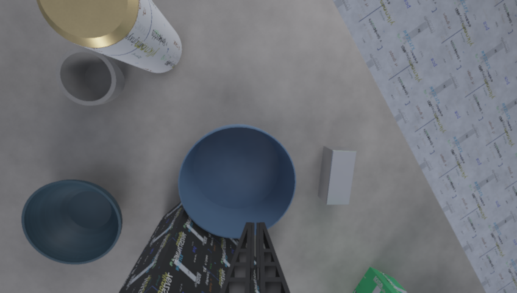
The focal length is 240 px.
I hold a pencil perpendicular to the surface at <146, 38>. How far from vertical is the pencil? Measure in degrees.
90
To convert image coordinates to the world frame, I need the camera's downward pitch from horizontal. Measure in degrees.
77
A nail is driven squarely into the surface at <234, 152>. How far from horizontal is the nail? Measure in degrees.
90
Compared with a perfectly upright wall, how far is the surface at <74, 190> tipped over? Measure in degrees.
47
